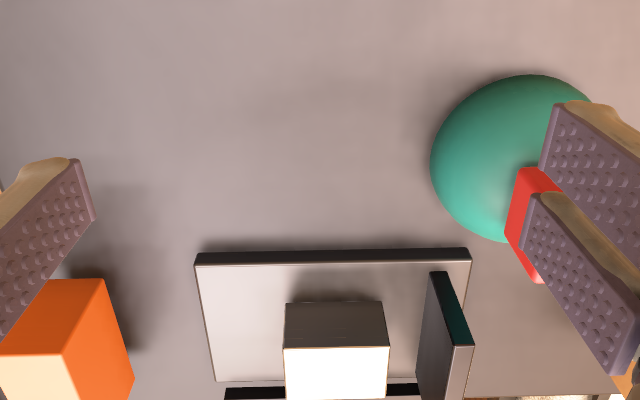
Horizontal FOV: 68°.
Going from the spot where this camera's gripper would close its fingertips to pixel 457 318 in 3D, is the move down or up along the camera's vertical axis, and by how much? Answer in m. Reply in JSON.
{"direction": "down", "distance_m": 0.087}

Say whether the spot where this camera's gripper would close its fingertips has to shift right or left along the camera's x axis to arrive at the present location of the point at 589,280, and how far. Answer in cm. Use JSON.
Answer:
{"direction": "right", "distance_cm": 6.2}

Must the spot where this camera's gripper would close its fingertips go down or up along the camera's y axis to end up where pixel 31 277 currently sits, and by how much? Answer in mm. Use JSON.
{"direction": "down", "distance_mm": 21}

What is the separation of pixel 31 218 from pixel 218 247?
28.3 cm

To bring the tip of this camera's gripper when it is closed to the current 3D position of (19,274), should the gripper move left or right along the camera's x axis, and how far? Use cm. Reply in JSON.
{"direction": "left", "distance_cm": 6.1}

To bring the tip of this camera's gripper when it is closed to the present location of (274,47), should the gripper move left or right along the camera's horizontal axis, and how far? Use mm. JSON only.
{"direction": "left", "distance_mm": 27}

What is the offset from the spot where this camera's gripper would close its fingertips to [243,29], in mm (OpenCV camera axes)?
(-46, -102, 167)

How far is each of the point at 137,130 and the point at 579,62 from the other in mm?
300

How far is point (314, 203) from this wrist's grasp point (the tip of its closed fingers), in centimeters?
23.5

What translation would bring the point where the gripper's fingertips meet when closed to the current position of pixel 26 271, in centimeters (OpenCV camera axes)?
(-6.1, 2.0, -2.8)

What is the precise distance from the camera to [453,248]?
0.385 metres

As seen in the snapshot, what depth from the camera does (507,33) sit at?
303 mm

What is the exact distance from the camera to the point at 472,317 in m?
0.431

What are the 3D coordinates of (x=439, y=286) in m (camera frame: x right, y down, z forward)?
(0.090, 0.065, 0.361)

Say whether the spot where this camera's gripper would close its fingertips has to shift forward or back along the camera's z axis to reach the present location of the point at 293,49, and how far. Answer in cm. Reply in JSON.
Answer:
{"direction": "forward", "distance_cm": 17.4}

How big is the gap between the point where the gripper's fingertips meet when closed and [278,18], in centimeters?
19.8

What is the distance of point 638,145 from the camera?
9.5 centimetres

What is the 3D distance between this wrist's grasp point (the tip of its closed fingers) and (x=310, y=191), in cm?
22.9

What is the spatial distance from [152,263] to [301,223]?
128mm

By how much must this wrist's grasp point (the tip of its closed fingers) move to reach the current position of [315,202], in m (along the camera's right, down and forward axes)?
(-0.001, 0.007, 0.234)
